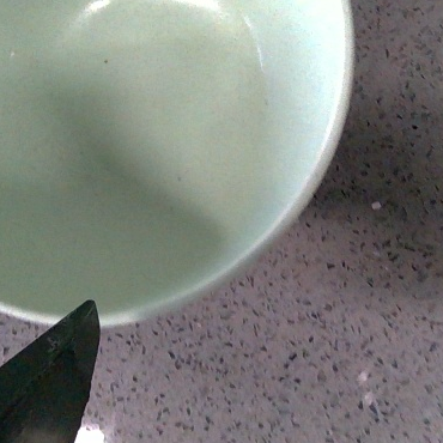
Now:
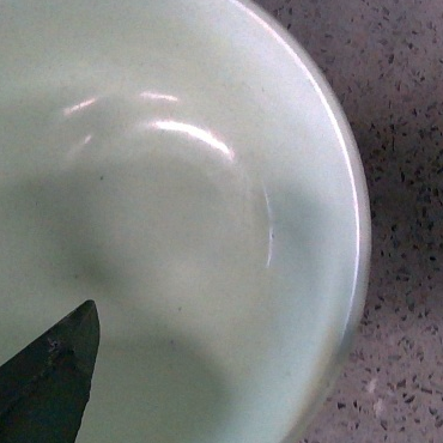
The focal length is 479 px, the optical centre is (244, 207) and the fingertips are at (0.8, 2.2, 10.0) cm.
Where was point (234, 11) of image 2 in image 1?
out of view
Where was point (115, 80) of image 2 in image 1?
out of view
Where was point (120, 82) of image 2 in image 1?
out of view
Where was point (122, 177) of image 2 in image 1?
[126, 61]
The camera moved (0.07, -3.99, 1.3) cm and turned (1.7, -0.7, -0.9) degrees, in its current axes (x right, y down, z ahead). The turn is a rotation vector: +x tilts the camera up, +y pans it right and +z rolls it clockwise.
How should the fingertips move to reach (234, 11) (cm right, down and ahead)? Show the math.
In image 1: out of view, so can't triangulate
Depth: about 10.4 cm
Right of the camera = (x - centre x) * depth / focal length = (234 - 244) * 10.4 / 479 = -0.2 cm
Down from the camera = (y - centre y) * depth / focal length = (11 - 207) * 10.4 / 479 = -4.3 cm
From the fingertips = (right, down, depth) - fingertips = (-0.2, -4.3, 10.4) - (0.8, 2.2, 10.0) = (-1.0, -6.5, 0.4) cm
Between the fingers? no
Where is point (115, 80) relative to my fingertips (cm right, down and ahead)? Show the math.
In image 1: out of view, so can't triangulate
Depth: about 15.0 cm
Right of the camera = (x - centre x) * depth / focal length = (115 - 244) * 15.0 / 479 = -4.0 cm
Down from the camera = (y - centre y) * depth / focal length = (80 - 207) * 15.0 / 479 = -4.0 cm
From the fingertips = (right, down, depth) - fingertips = (-4.0, -4.0, 15.0) - (0.8, 2.2, 10.0) = (-4.8, -6.2, 5.0) cm
Between the fingers? no
